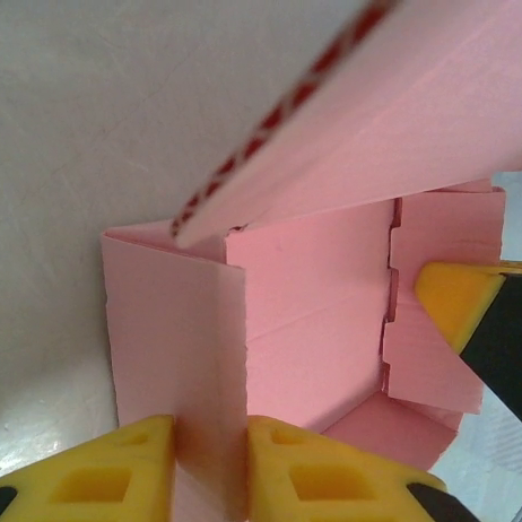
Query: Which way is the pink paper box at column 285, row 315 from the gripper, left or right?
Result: From what I can see, right.
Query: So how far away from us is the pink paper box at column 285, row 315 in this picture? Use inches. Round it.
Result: Depth: 6 in.
